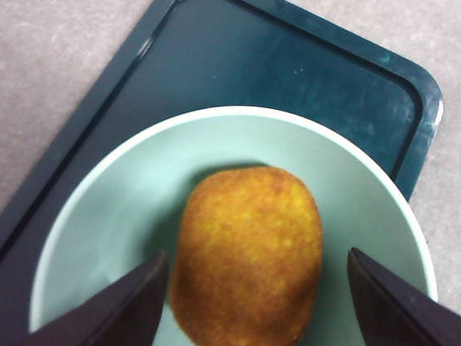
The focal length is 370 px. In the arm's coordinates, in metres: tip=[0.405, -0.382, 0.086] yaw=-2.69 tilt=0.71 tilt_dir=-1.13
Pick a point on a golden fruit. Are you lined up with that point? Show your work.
Golden fruit: at (246, 263)
Where the gripper would land if it went straight down: (262, 263)
Gap right in the image ≈ -0.006 m
Gap up in the image ≈ -0.001 m
Image right, in the arm's axes = (cos(yaw), sin(yaw)) = (cos(-2.69), sin(-2.69)) = (-0.900, -0.436)
Image up, in the arm's axes = (-sin(yaw), cos(yaw)) = (0.436, -0.900)
Move = gap right * image right + gap up * image up = -0.006 * (-0.900, -0.436) + (-0.001) * (0.436, -0.900) = (0.005, 0.004) m
Target = tip + move = (0.405, -0.382) + (0.005, 0.004) = (0.410, -0.378) m
Distance to move = sqrt(0.005^2 + 0.004^2) = 0.006 m
Lined up (within 0.02 m)? 0.006 < 0.02, so yes
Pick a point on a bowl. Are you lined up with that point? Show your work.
Bowl: at (360, 196)
Where the gripper would land if it went straight down: (262, 263)
Gap right in the image ≈ 0.036 m
Gap up in the image ≈ 0.023 m
Image right, in the arm's axes = (cos(yaw), sin(yaw)) = (cos(-2.69), sin(-2.69)) = (-0.900, -0.436)
Image up, in the arm's axes = (-sin(yaw), cos(yaw)) = (0.436, -0.900)
Move = gap right * image right + gap up * image up = 0.036 * (-0.900, -0.436) + 0.023 * (0.436, -0.900) = (-0.022, -0.036) m
Target = tip + move = (0.405, -0.382) + (-0.022, -0.036) = (0.383, -0.418) m
Distance to move = sqrt((-0.022)^2 + (-0.036)^2) = 0.042 m
Lined up (within 0.02 m)? 0.042 >= 0.02, so no
